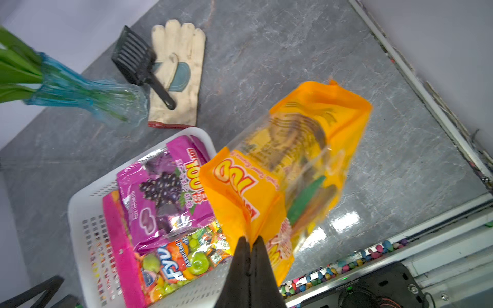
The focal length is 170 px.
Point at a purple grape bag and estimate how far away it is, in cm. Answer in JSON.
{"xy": [167, 205], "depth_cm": 25.8}
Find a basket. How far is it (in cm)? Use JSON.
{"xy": [93, 250], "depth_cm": 35.2}
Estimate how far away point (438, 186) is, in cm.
29.4
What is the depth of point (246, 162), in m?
0.110
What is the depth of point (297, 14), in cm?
36.7
